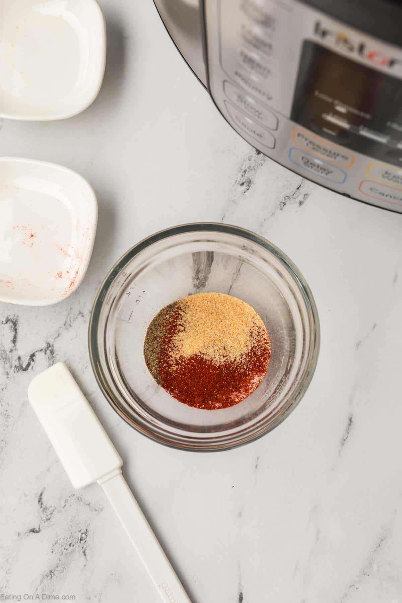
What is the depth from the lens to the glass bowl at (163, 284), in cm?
52.2
